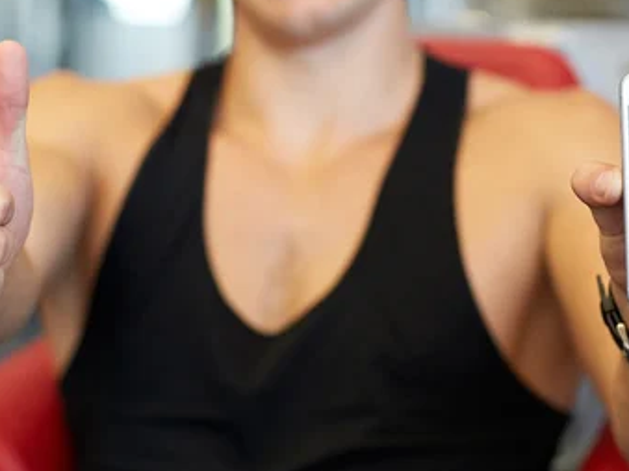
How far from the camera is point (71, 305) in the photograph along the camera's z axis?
1.27 m

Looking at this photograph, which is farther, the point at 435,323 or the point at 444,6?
the point at 444,6

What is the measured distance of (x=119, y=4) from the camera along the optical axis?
7311 mm

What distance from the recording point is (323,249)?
1234 millimetres

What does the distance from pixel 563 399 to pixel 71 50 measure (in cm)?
643

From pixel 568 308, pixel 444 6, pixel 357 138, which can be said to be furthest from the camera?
pixel 444 6

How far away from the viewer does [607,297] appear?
84 centimetres

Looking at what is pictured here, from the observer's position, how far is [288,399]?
118 centimetres

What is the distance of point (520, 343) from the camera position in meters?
1.19

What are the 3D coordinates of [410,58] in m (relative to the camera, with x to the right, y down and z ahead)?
(0.09, -0.17, 1.36)

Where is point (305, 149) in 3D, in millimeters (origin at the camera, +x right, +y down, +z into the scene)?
(-9, -82, 1350)

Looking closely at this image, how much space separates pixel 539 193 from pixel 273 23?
307mm

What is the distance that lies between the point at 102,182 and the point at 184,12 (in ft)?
20.4

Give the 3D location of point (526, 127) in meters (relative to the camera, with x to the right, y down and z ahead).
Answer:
(0.18, -0.09, 1.22)

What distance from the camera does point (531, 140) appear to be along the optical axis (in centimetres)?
121

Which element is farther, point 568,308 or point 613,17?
point 613,17

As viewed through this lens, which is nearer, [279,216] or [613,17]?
[279,216]

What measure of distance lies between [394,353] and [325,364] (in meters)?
0.06

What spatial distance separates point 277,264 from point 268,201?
3.1 inches

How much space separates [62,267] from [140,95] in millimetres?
213

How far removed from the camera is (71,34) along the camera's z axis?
739 cm

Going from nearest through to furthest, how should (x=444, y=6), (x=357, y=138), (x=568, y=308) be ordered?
(x=568, y=308) → (x=357, y=138) → (x=444, y=6)

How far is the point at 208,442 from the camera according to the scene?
3.97 ft
